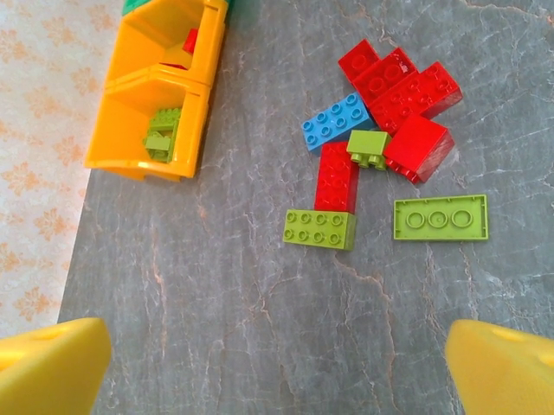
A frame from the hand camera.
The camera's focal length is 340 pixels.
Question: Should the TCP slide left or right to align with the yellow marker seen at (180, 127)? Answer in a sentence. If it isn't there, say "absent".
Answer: absent

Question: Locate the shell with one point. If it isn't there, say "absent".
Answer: absent

